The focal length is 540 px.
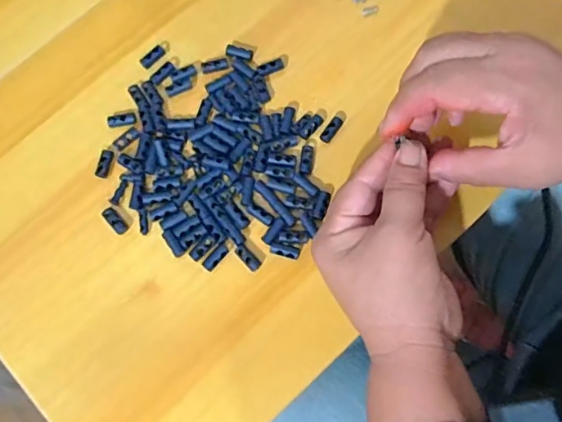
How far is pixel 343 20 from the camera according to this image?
375mm

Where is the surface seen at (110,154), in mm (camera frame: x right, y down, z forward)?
(-110, -36, 354)

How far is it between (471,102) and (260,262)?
15.5cm

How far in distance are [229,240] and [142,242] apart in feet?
0.18

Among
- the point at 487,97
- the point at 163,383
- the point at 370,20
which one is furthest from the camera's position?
the point at 370,20

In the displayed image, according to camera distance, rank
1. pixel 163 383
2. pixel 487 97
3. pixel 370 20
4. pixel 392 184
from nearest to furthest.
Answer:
1. pixel 487 97
2. pixel 392 184
3. pixel 163 383
4. pixel 370 20

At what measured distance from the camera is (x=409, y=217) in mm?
271

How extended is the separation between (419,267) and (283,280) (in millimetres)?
95

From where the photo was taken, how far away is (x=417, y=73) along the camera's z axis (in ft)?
0.90

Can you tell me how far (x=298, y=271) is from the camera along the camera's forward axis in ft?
1.08

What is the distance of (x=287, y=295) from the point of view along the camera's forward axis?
33.0 cm

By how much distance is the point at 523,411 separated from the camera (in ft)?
0.77

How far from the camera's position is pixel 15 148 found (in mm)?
366

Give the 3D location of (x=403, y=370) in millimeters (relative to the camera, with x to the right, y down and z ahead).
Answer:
(59, 77, 256)

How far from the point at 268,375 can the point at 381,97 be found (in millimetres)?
195

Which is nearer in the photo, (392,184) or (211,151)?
(392,184)

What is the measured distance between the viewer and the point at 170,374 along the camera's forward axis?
326 millimetres

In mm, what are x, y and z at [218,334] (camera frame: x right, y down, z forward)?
(-38, 76, 331)

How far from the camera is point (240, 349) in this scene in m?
0.33

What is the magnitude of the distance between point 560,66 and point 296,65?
172mm

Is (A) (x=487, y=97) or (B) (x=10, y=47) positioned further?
(B) (x=10, y=47)

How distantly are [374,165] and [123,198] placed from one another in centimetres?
16.1

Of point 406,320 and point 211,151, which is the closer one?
point 406,320
